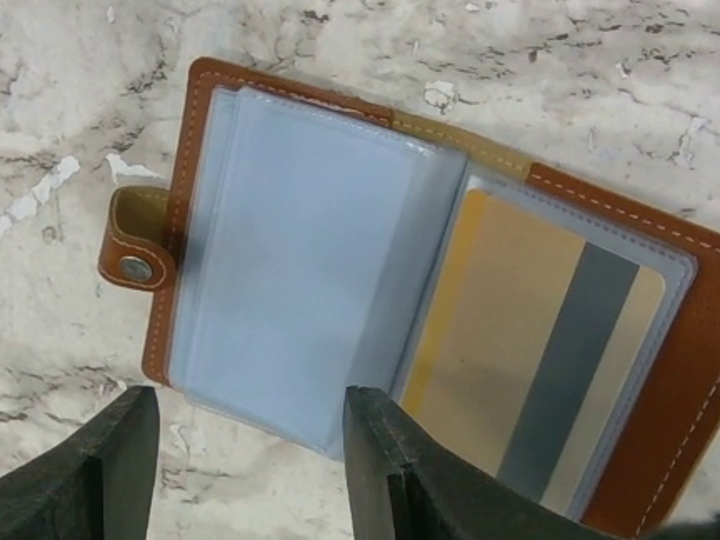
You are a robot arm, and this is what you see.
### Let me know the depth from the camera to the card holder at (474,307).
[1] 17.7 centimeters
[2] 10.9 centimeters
1

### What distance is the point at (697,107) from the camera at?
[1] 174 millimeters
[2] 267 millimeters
1

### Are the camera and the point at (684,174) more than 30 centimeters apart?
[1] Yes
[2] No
2

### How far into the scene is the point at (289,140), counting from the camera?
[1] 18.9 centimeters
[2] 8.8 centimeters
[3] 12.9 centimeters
1

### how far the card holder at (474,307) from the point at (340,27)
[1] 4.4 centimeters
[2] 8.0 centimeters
2

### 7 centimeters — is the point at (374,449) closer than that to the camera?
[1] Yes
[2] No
2

